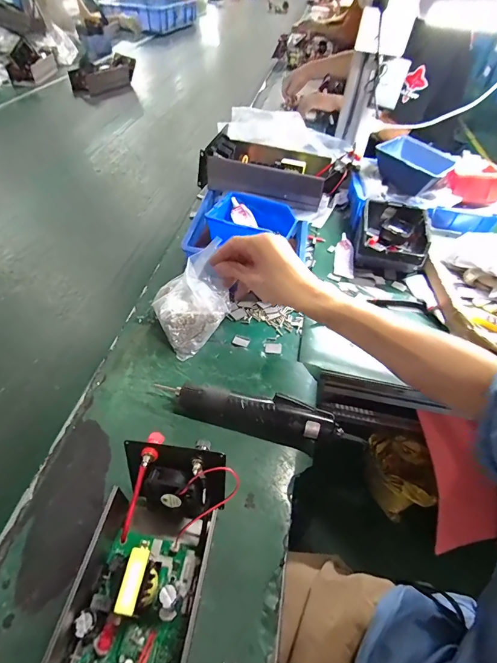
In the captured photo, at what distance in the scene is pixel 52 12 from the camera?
1541 millimetres

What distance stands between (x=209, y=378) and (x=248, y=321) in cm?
12.8

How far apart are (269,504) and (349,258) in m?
0.48

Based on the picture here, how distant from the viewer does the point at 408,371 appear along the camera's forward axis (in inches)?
15.75

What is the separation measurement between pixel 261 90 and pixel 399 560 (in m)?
1.77

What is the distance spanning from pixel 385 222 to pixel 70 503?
70.0cm

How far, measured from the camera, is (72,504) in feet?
1.20

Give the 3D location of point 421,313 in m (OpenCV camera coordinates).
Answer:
(0.300, -0.031, 0.596)

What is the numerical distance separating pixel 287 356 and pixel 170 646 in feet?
1.13

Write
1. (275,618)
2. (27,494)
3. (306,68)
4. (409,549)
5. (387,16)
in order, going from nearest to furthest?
(275,618)
(27,494)
(387,16)
(409,549)
(306,68)

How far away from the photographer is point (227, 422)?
0.44 m

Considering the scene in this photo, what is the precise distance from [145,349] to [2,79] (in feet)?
4.34

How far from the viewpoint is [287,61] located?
155.3 centimetres

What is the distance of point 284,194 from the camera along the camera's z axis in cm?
62.6

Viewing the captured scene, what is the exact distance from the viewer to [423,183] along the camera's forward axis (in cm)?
65.5

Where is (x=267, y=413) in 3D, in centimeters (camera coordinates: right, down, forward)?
(2.3, 9.9, 41.8)

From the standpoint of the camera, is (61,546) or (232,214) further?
(232,214)

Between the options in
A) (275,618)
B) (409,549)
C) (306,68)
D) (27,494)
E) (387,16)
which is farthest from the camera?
(306,68)

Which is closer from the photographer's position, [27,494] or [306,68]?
[27,494]

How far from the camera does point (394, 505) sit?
105.3 cm

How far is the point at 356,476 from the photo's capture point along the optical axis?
1.09 m

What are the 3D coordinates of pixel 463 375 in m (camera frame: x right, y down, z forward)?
(0.235, 0.048, 0.378)

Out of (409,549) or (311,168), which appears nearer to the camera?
(311,168)
